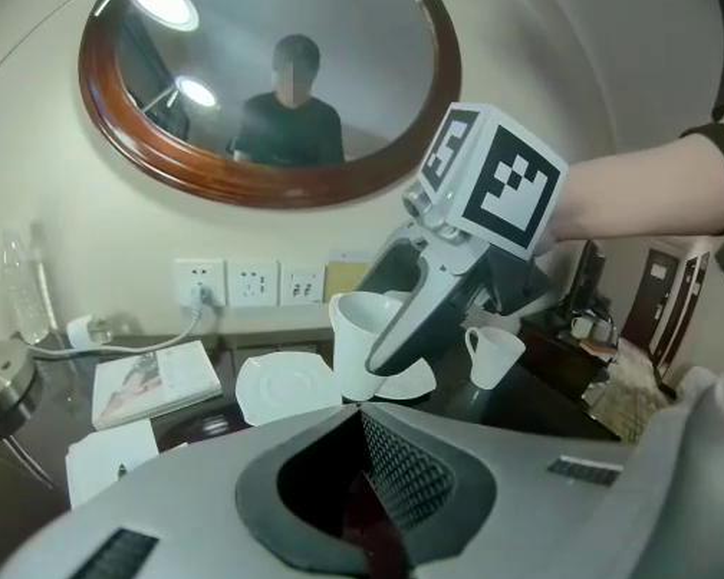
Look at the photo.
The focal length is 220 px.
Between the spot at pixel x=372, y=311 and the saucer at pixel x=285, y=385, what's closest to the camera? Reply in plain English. Of the saucer at pixel x=285, y=385 and the spot at pixel x=372, y=311, the one nearer the lens is the spot at pixel x=372, y=311.
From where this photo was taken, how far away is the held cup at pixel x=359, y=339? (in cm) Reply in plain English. The range from the camera to the held cup at pixel x=359, y=339 is 16.5 centimeters.
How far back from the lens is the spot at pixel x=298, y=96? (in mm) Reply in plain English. The spot at pixel x=298, y=96 lies at roughly 293 millimeters from the camera.
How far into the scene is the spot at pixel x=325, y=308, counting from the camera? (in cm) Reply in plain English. The range from the camera to the spot at pixel x=325, y=308 is 47.0 centimeters.
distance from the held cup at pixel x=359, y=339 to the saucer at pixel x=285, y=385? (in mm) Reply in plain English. The Euclidean distance from the held cup at pixel x=359, y=339 to the saucer at pixel x=285, y=385 measures 184 millimeters.
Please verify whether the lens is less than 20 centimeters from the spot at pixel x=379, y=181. No.
